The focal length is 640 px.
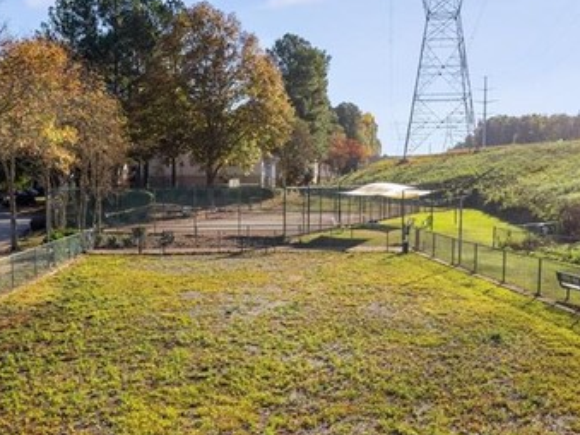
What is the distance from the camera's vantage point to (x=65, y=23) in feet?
193

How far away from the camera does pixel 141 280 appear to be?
21.6 metres

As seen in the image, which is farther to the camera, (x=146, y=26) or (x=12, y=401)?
(x=146, y=26)

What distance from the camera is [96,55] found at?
57258 mm

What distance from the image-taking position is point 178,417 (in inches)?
381

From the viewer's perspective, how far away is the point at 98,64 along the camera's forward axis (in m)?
56.3

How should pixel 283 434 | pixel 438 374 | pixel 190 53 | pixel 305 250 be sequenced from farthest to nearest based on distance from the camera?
pixel 190 53 → pixel 305 250 → pixel 438 374 → pixel 283 434

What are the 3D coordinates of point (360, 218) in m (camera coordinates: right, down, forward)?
(4.58, 0.10, 43.24)

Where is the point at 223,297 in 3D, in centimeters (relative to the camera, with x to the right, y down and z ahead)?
(-201, 238, 1880)

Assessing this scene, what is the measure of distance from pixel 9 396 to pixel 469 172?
62.2 m

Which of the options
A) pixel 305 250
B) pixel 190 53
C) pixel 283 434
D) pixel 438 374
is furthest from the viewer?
pixel 190 53

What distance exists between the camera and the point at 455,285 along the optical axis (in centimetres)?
2123

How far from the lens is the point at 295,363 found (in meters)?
12.5

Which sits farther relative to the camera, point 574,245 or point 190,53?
point 190,53

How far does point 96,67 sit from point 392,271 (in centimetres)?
3947

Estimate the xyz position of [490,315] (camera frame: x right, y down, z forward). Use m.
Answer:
(5.01, 2.51, 16.55)

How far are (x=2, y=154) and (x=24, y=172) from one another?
3192cm

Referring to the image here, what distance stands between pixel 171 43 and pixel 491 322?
4232cm

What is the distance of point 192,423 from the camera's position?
944 cm

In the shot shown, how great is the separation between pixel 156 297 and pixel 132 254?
10.9 meters

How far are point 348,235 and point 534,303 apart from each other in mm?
18905

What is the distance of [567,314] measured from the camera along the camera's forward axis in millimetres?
16562

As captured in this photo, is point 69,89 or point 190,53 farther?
point 190,53
